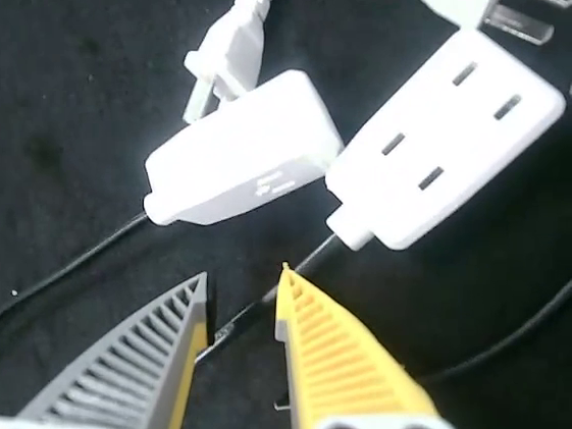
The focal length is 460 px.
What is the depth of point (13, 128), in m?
0.173
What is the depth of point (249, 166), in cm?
11.7
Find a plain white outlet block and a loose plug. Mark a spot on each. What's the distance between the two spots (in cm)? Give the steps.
Plain white outlet block: pixel (242, 164), depth ~ 11.7 cm
Loose plug: pixel (226, 52), depth ~ 12.9 cm
Gap in the image plane ~ 3.3 cm
Depth gap = 12.9 - 11.7 = 1.2 cm
Distance = sqrt(gap in the image plane**2 + depth gap**2) = sqrt(3.3**2 + 1.2**2) = 3.5 cm
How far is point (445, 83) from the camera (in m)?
0.110
